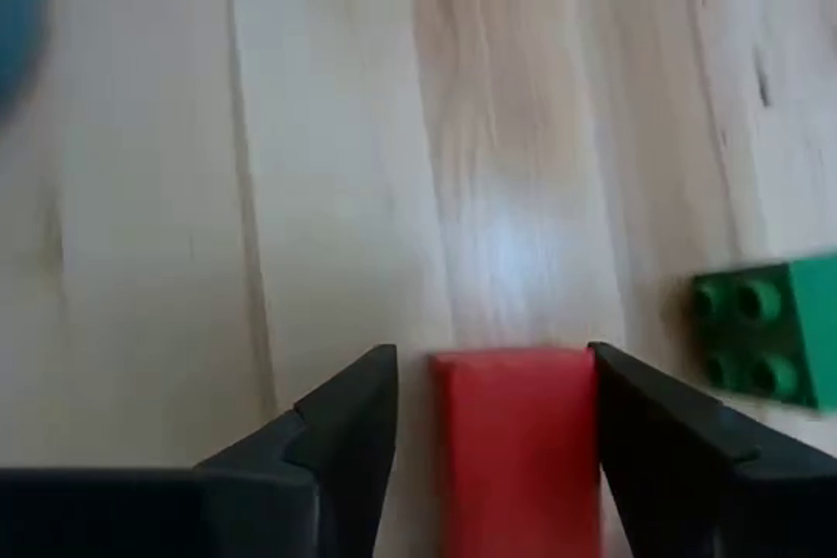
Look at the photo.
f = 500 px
Counting sideways only, which of the red block @ 516,442 or the small green block @ 802,329 sits farther from the left side of the frame?

the small green block

To guard the red block @ 516,442 against a sideways collision with the small green block @ 802,329, on which side of the red block @ 516,442 should a bumper go, left or right?

right

